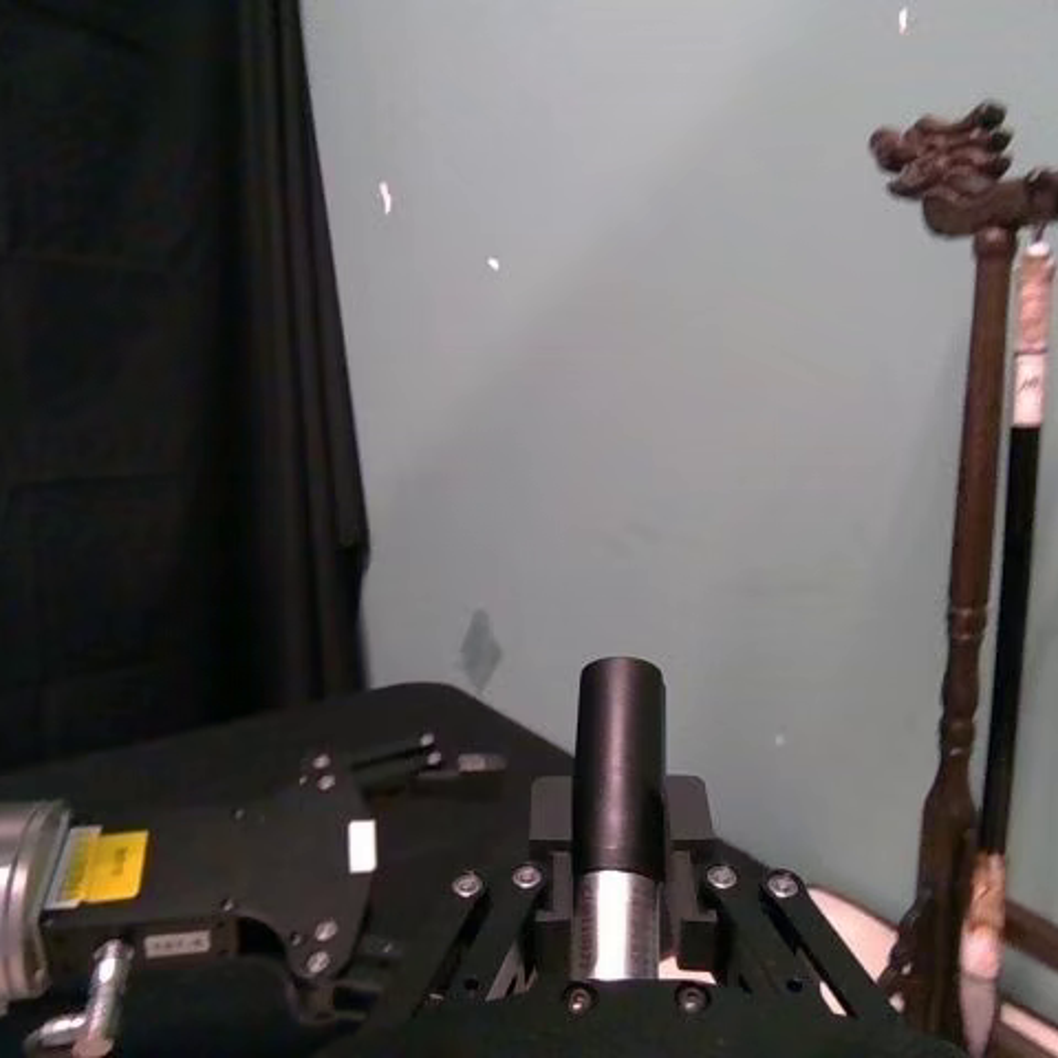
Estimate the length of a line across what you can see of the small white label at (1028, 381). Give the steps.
Physical size ≈ 2.1 cm
Opposite edges: (1027, 426), (1030, 351)
Size in pixels = √((1030 − 1027)² + (426 − 351)²) = 75 px
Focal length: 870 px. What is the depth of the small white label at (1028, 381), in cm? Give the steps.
Depth = focal length × physical size ÷ size in pixels = 870 × 2.1 ÷ 75 = 24.4 cm
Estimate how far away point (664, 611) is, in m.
0.575
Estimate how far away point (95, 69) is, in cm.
79.0
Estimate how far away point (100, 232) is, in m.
0.807
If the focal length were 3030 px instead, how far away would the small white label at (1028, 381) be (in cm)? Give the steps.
Depth = focal length × physical size ÷ size in pixels = 3030 × 2.1 ÷ 75 = 84.8 cm
